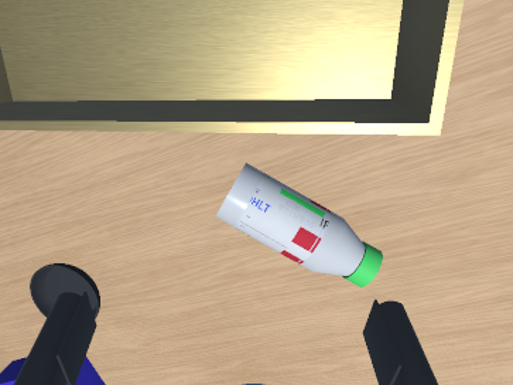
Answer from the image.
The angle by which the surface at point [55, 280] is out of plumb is 90°.
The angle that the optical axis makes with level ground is 68°.
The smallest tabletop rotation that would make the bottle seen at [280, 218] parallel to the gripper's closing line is 26°.
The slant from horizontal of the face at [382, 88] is 0°.
